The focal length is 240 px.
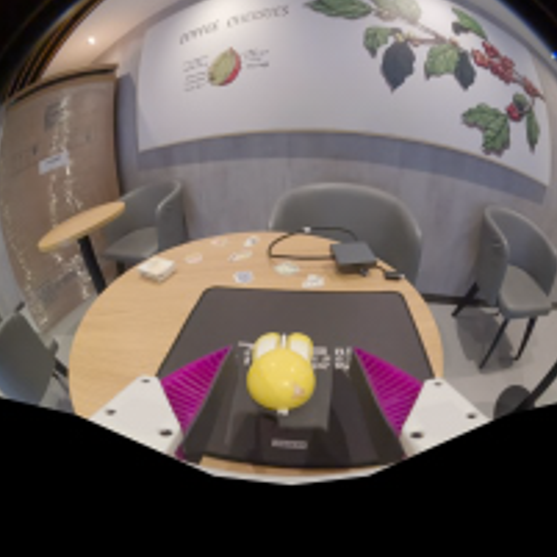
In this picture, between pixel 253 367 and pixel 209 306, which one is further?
pixel 209 306

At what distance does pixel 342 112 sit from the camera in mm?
1005

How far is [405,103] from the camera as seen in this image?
861 mm

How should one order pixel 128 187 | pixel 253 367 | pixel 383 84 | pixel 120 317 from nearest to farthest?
pixel 253 367
pixel 120 317
pixel 383 84
pixel 128 187

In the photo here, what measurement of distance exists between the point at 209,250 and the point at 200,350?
10.81 inches

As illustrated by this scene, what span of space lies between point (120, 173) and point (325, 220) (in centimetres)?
186.7

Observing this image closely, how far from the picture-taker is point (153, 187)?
156.7 centimetres

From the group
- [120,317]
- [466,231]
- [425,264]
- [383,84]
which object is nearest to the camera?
[120,317]

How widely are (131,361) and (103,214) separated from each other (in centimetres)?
95.8

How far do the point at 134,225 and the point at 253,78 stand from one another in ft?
4.465

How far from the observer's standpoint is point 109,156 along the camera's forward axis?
1446mm

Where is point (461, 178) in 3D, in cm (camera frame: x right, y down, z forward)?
(102.6, -55.0, 98.4)

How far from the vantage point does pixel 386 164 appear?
1117 millimetres

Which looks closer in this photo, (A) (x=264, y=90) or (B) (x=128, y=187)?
(A) (x=264, y=90)

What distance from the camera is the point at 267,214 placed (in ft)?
4.916

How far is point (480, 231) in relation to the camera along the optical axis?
3.566 ft

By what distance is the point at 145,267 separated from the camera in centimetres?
40.8

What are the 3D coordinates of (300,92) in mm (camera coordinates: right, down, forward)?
(104, -978, 1001)

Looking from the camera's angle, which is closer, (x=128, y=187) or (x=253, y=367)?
(x=253, y=367)

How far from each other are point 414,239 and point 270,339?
2.649 ft

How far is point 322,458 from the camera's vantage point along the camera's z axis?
0.157 metres

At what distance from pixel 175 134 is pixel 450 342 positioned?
7.061ft

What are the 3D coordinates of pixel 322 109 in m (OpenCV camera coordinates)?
(0.221, -0.879, 1.026)
